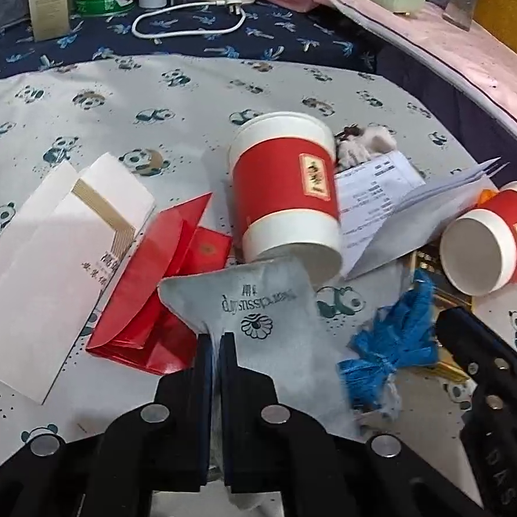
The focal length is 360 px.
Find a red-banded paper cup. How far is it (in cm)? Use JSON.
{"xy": [285, 193], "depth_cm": 17.2}
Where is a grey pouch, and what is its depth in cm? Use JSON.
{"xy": [273, 332], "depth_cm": 14.0}
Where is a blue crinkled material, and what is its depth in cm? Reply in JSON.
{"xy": [394, 332], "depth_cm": 15.8}
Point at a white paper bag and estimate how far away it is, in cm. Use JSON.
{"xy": [40, 275], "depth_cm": 16.3}
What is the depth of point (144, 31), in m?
0.502
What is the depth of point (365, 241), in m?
0.220
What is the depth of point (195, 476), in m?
0.066
